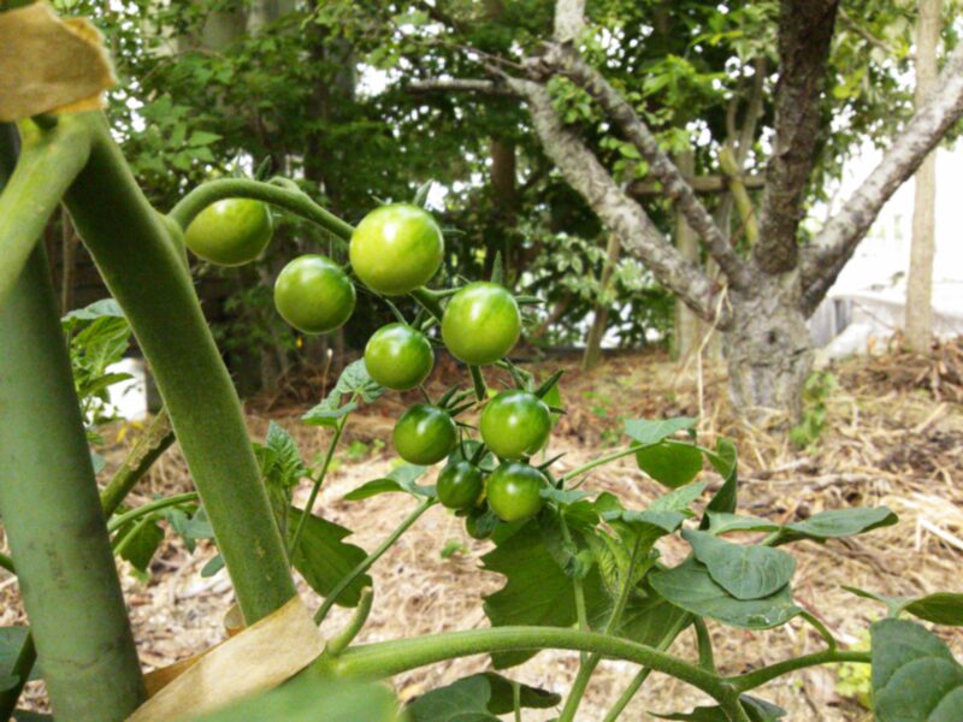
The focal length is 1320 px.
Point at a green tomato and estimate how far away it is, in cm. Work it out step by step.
Position in the image: (396, 248)
Edges: (358, 274), (436, 223)
Size in the image = sqrt((436 - 358)^2 + (274 - 223)^2) = 93 px
Physical size: about 2.5 cm
Depth = focal length * physical size / size in the image = 1320 * 2.5 / 93 = 35.5 cm
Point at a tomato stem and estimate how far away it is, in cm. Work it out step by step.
Position in the image: (264, 195)
Edges: (187, 195), (353, 229)
Size in the image = sqrt((353 - 187)^2 + (229 - 195)^2) = 169 px
Physical size: about 4.1 cm
Depth = focal length * physical size / size in the image = 1320 * 4.1 / 169 = 32.0 cm
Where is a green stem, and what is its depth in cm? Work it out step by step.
Position in the image: (183, 364)
Edges: (87, 113), (275, 609)
Size in the image = sqrt((275 - 87)^2 + (609 - 113)^2) = 530 px
Physical size: about 12.1 cm
Depth = focal length * physical size / size in the image = 1320 * 12.1 / 530 = 30.1 cm
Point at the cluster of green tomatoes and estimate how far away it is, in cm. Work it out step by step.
Position in the image: (408, 347)
Edges: (246, 199), (545, 484)
Size in the image = sqrt((545 - 246)^2 + (484 - 199)^2) = 413 px
Physical size: about 12.0 cm
Depth = focal length * physical size / size in the image = 1320 * 12.0 / 413 = 38.4 cm
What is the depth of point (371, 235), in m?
0.35
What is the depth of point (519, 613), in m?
0.50
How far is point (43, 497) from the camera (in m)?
0.30
